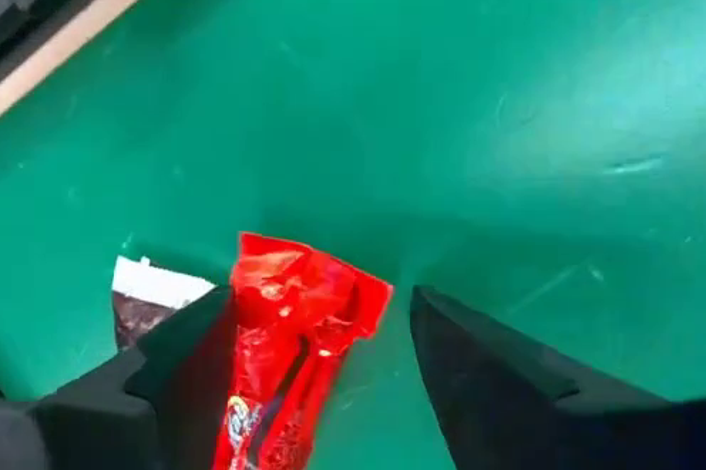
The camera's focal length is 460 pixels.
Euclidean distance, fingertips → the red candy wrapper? 13 millimeters.
